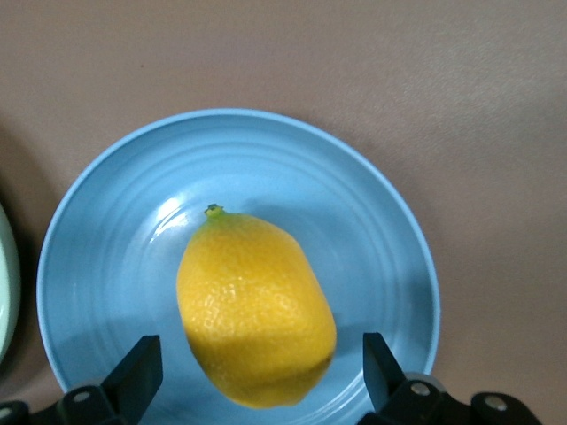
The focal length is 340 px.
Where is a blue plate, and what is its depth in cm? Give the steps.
Location: (122, 225)
Edge pixels: (39, 266), (433, 266)
Size in the image = 433 - 39 = 394 px
Real size ≈ 19.0 cm
Distance = focal length · real size / size in the image = 340 · 19.0 / 394 = 16.4 cm
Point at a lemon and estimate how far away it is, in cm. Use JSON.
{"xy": [259, 323], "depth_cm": 12.3}
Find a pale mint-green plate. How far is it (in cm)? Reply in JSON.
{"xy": [9, 254], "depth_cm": 18.2}
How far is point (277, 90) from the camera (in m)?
0.173
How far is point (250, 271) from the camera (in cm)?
12.6
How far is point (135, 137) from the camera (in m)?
0.155
